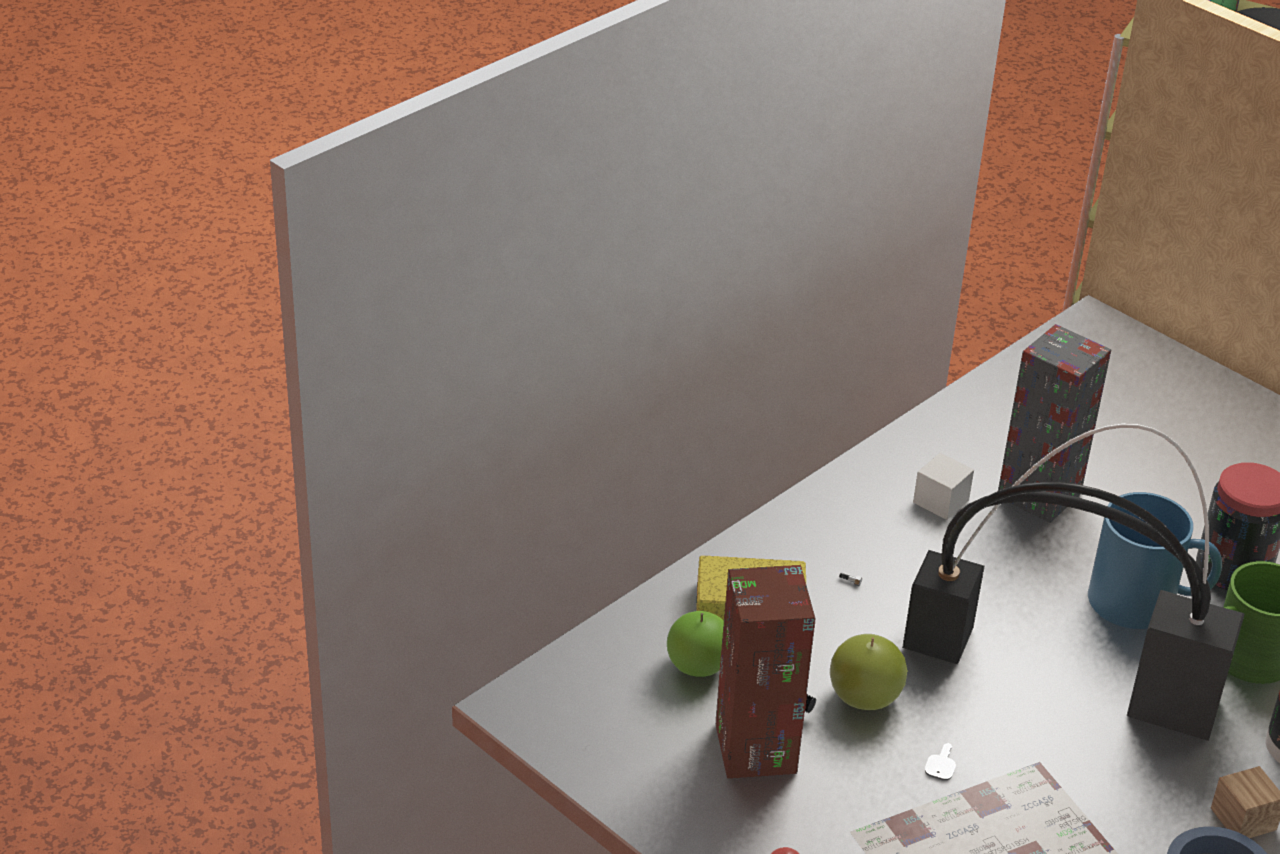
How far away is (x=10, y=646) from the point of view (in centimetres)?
321.7

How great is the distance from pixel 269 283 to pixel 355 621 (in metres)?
1.758

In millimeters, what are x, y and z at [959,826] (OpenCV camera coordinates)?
(293, 367, 2043)

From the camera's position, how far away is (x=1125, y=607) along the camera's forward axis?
7.375ft

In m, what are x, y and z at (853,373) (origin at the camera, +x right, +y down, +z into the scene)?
(0.269, -0.068, 2.811)

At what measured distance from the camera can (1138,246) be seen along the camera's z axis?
2.641m

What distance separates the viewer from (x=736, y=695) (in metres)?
2.011

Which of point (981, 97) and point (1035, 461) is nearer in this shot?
point (1035, 461)

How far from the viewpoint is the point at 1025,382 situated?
2.316m

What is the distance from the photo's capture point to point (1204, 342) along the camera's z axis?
2631 millimetres

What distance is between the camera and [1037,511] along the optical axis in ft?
7.842

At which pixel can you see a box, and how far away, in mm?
[764, 670], 1996 mm

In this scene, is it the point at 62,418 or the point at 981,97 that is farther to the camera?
the point at 62,418

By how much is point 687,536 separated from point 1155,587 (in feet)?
2.169

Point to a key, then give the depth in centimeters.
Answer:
(941, 765), 209.8 centimeters

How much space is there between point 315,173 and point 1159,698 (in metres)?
0.936

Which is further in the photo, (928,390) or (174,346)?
(174,346)

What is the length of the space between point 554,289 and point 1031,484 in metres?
0.552

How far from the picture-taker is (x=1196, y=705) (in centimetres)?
212.0
